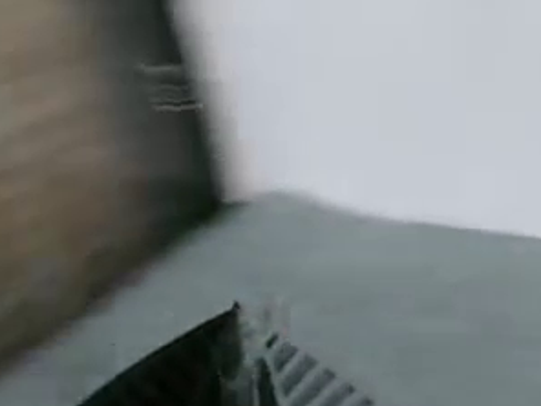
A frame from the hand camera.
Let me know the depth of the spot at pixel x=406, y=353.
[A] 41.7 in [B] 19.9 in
B
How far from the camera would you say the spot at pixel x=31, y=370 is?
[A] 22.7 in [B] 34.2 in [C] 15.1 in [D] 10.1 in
A
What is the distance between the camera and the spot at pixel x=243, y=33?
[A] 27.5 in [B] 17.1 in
A
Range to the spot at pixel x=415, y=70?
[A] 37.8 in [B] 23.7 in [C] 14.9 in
B
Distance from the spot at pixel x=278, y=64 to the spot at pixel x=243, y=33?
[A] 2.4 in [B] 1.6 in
B
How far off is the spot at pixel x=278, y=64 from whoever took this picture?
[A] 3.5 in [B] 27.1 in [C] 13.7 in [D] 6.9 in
B
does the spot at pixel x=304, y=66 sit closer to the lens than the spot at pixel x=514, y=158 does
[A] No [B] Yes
A
